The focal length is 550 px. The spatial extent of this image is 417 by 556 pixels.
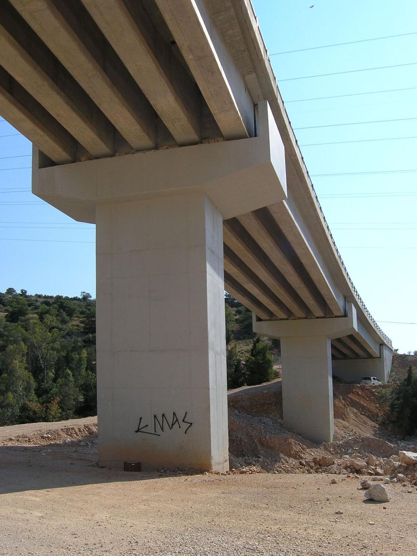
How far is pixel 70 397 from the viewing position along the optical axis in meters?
45.0

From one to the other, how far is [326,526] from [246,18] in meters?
9.87

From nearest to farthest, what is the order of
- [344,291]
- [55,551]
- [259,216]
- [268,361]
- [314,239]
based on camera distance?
[55,551], [259,216], [314,239], [344,291], [268,361]

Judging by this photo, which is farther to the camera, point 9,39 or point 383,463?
point 383,463

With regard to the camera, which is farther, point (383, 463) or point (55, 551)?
point (383, 463)

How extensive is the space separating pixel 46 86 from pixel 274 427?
25.8 m

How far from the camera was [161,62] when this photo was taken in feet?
38.2

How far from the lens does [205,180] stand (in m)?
13.5

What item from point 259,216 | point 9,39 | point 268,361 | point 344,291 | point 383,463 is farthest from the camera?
point 268,361

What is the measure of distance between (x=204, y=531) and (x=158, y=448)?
6398 mm

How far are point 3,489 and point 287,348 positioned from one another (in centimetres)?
2828

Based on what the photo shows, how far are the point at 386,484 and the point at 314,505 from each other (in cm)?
279

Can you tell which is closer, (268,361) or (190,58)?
(190,58)

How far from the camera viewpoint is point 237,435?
24.2 metres

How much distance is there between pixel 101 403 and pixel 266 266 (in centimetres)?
1406

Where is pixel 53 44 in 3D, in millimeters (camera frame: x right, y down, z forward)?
(-2944, -4428, 10406)

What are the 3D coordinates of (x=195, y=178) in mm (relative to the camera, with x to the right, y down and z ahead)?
(-316, -2478, 13633)

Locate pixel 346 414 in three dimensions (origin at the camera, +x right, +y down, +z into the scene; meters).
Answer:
(10.57, 10.50, 42.12)

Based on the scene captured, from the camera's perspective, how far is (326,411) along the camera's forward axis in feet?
112

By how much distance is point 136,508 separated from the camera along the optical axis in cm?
811

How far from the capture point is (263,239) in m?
22.0

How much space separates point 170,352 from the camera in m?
13.3

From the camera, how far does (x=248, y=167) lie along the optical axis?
43.8 feet
